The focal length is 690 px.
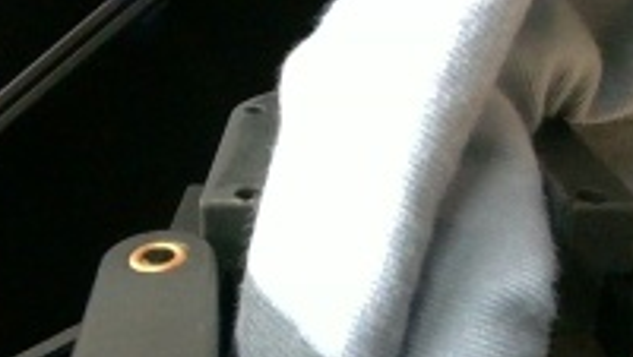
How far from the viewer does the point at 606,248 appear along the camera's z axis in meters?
0.08

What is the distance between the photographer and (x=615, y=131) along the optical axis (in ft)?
0.39

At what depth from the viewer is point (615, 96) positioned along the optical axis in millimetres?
103

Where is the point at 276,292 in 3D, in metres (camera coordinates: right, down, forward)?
(-0.004, 0.011, 0.070)

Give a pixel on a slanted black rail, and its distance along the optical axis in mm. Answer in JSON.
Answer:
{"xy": [42, 74], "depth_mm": 862}

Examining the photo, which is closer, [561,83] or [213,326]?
[213,326]

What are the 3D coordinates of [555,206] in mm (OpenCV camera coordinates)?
(28, 3, 81)

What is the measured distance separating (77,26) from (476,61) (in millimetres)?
871

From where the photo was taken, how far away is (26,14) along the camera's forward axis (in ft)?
2.91

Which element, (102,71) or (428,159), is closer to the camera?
(428,159)

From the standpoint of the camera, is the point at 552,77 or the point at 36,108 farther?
the point at 36,108

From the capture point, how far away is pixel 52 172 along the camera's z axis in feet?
3.02

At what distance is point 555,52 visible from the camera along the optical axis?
0.09 meters

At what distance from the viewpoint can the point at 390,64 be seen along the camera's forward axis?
0.224 feet

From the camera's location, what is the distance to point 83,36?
0.86 metres

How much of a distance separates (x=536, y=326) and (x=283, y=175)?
3.0 cm

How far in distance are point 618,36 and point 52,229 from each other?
3.108 ft

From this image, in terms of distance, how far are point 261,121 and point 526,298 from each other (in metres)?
0.05
